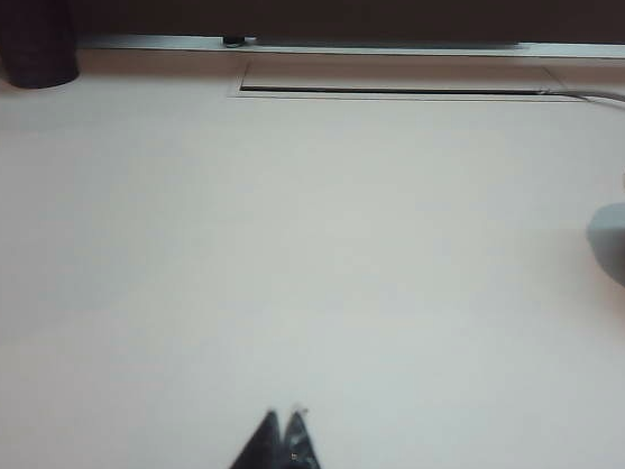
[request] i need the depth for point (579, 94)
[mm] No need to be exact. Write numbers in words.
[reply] five hundred forty-eight millimetres
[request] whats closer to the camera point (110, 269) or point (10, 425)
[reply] point (10, 425)
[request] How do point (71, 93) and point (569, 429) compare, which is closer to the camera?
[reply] point (569, 429)
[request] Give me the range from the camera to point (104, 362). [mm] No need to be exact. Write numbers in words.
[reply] two hundred sixty-two millimetres
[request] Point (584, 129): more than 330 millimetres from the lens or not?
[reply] yep
